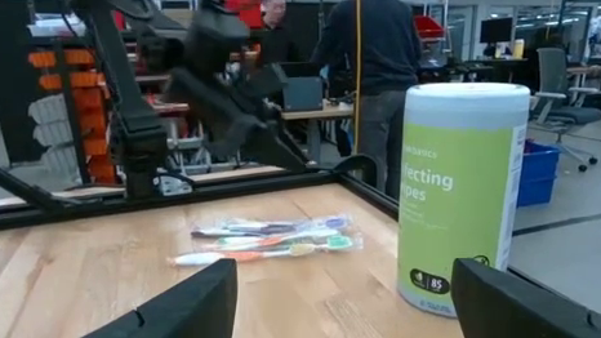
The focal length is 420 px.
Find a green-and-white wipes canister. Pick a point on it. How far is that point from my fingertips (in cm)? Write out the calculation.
Where the fingertips would meet: pixel (341, 275), depth ≈ 10.9 cm
Green-and-white wipes canister: pixel (466, 118), depth ≈ 33.6 cm
Ahead = object depth − fingertip depth = 33.6 − 10.9 = 22.7 cm
Right of the fingertips ≈ 12.2 cm
Down from the fingertips ≈ -8.8 cm
Distance = √(ahead² + right² + down²) = √(22.7² + 12.2² + (-8.8)²) = 27.2 cm
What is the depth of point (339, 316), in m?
0.416
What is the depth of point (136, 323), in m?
0.069
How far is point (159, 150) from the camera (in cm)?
70.2
